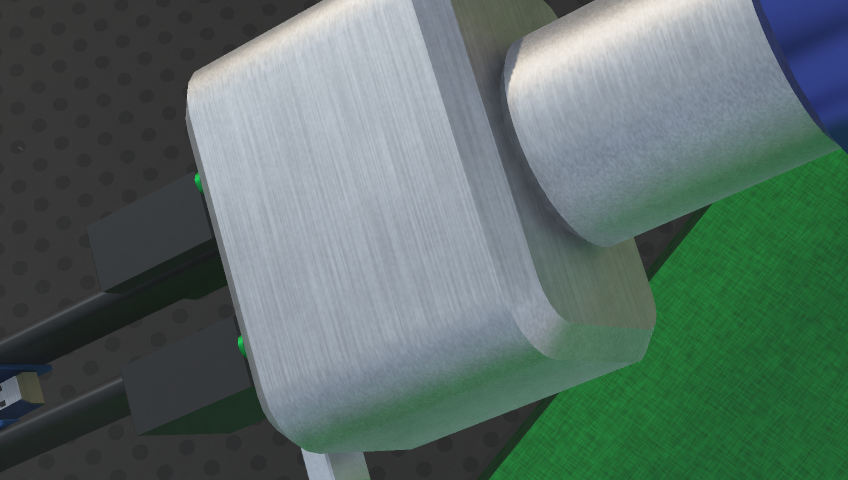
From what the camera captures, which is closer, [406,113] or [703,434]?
[406,113]

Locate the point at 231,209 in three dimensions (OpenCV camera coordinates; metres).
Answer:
(-0.036, -0.006, 0.317)

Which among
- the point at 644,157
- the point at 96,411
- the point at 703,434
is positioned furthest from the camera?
the point at 703,434

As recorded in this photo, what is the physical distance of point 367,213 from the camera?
11.85 inches

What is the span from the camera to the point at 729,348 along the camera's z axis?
1.504 metres

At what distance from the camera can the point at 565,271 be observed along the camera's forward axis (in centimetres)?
29.8

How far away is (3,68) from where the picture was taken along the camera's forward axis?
24.46 inches

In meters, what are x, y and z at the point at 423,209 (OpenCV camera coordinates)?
(0.000, -0.005, 0.295)

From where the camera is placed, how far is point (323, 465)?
329 millimetres

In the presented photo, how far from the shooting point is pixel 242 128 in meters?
0.317

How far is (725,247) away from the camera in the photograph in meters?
1.540

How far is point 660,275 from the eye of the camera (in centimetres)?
153.0

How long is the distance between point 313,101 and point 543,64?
0.044 m

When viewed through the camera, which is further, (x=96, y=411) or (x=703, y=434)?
(x=703, y=434)

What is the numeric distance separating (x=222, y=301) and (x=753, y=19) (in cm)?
34.2

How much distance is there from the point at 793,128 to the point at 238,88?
4.13 inches

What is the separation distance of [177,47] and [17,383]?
0.880 feet

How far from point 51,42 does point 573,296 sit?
14.85 inches

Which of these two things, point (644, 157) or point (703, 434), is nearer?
point (644, 157)

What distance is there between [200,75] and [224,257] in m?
0.037

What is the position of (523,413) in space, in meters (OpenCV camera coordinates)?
(0.034, 0.059, 0.573)

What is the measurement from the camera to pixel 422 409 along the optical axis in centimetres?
30.4

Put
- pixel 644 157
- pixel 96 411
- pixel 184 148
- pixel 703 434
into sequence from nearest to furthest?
pixel 644 157 → pixel 96 411 → pixel 184 148 → pixel 703 434
